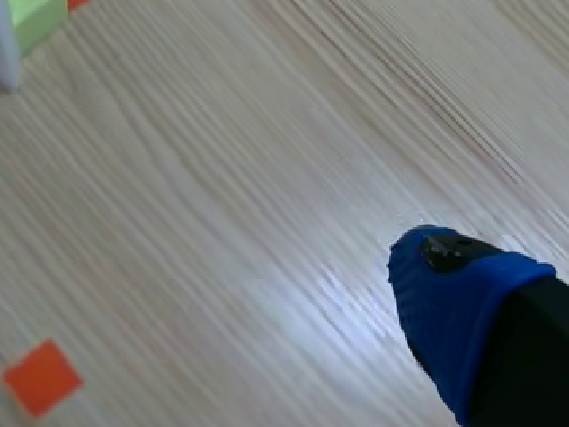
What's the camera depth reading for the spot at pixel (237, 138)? 245 mm
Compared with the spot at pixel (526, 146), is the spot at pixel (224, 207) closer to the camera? yes
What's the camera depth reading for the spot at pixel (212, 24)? 257 mm
